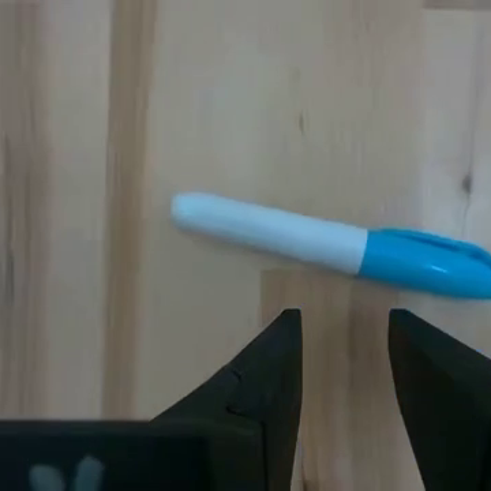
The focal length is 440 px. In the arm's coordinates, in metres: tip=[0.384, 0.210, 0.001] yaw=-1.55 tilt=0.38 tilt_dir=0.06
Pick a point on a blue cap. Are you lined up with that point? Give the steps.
Blue cap: at (433, 265)
Going straight down, the gripper lands at: (342, 317)
Gap right in the image ≈ 0.022 m
Gap up in the image ≈ 0.015 m
Image right, in the arm's axes = (cos(yaw), sin(yaw)) = (cos(-1.55), sin(-1.55)) = (0.021, -1.000)
Image up, in the arm's axes = (-sin(yaw), cos(yaw)) = (1.000, 0.021)
Move = gap right × image right + gap up × image up = 0.022 × (0.021, -1.000) + 0.015 × (1.000, 0.021) = (0.015, -0.022) m
Goal = tip + move = (0.384, 0.210) + (0.015, -0.022) = (0.399, 0.188) m
Distance to move = √(0.015² + (-0.022)²) = 0.027 m
Lined up (within 0.02 m)? 0.027 ≥ 0.02, so no
